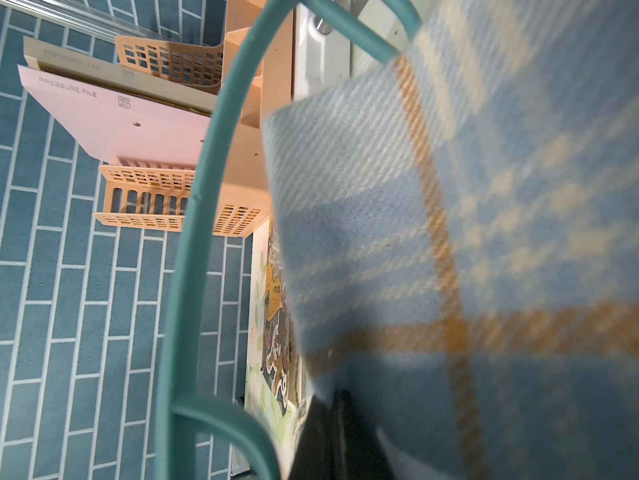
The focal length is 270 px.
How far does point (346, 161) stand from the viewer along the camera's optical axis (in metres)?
0.079

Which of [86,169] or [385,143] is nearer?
[385,143]

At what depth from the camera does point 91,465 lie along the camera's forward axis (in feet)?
1.613

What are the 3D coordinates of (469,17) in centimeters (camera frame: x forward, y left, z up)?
(6.3, -3.5, 4.8)

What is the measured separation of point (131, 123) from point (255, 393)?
439 millimetres

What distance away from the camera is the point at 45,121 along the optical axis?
53.0 centimetres

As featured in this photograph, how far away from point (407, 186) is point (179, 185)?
590mm

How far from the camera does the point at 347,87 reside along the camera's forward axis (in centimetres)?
7.8

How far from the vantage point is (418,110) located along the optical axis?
0.072 m

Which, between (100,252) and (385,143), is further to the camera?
(100,252)

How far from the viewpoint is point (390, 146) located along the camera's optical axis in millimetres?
75

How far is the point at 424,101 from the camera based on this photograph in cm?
7.1

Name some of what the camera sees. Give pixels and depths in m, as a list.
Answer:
- scarf [517,207]: 0.053 m

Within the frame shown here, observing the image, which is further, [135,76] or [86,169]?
[86,169]

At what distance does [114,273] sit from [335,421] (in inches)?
24.59

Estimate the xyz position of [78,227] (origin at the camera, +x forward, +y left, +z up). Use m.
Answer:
(0.527, 0.464, 0.021)

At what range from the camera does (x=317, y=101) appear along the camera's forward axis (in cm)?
8.0

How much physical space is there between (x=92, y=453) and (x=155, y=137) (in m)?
0.546
